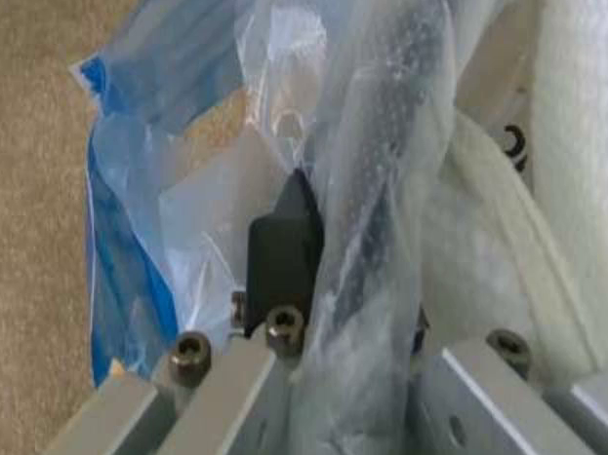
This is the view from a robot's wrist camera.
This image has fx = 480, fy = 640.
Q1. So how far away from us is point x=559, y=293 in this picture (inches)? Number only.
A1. 4.5

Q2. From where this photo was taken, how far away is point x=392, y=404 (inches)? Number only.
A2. 3.8

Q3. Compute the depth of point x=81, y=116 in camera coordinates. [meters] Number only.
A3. 0.472

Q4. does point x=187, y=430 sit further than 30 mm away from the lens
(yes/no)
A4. yes

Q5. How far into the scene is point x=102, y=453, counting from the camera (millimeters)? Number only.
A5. 71

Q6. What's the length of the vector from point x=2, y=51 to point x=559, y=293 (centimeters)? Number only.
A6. 54.4

